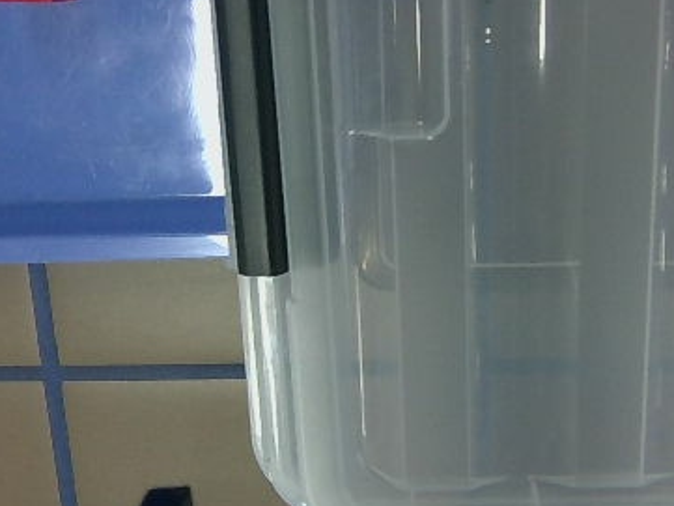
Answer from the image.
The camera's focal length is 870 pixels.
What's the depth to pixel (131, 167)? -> About 46.1 cm.
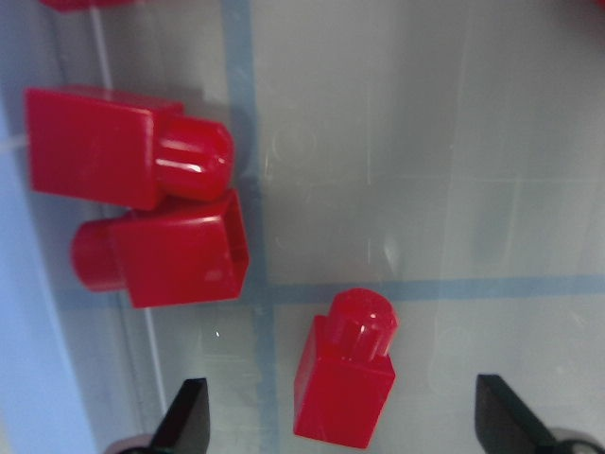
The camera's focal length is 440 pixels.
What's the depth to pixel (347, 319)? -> About 16.3 cm.
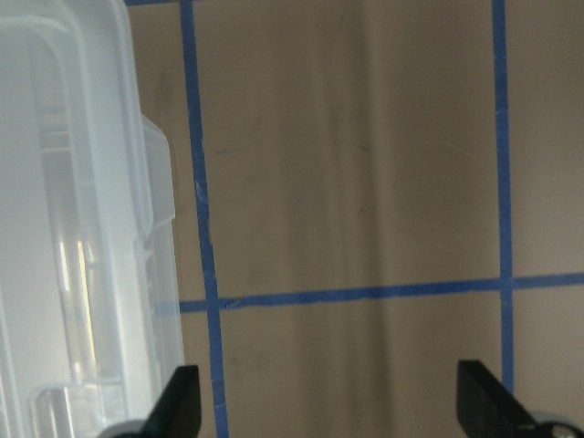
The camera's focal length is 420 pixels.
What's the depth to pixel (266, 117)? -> About 32.7 cm.
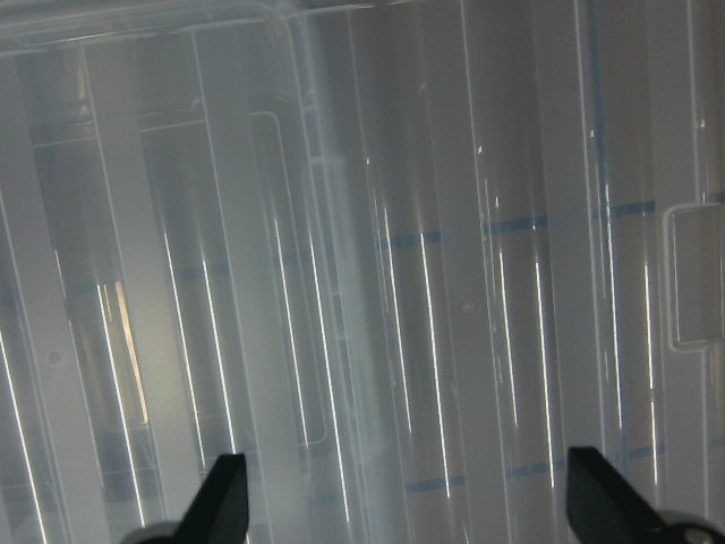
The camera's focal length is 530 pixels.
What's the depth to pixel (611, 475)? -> About 12.7 cm.
